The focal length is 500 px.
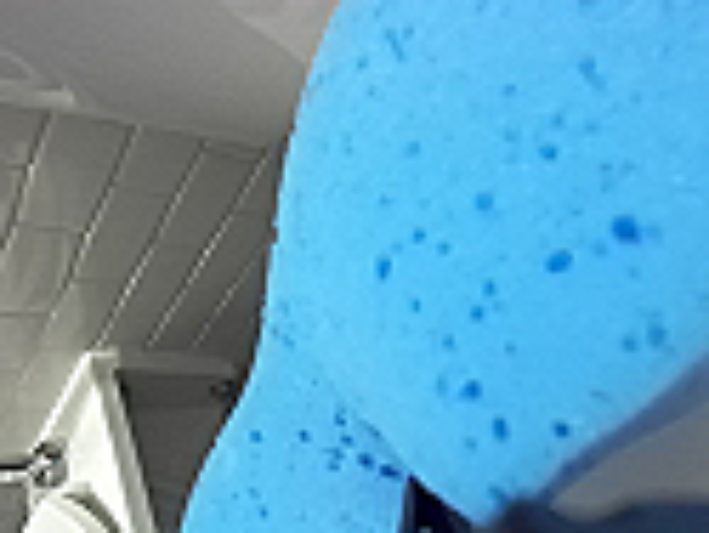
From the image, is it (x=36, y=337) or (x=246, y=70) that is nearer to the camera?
(x=246, y=70)

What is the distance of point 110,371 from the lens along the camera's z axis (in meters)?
0.785

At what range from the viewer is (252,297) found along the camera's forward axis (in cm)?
86.8

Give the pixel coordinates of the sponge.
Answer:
(541, 240)

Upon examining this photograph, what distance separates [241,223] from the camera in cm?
72.6

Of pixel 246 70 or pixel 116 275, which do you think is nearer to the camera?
pixel 246 70

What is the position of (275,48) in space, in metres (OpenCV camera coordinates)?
(-0.056, -0.155, 0.354)

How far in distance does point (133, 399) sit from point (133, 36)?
70.9 cm

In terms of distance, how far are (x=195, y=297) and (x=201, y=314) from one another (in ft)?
0.155

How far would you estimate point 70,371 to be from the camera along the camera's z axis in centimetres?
80.3

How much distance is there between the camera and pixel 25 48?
316 mm

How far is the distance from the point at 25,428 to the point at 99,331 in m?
0.264

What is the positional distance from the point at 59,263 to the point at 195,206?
18.4 cm

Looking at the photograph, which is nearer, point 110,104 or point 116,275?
point 110,104

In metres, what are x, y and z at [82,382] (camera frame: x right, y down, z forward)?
(-0.433, 0.185, 0.795)

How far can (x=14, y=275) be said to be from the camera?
24.68 inches

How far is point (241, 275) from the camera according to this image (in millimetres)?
810

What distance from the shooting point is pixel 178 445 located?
0.916 metres
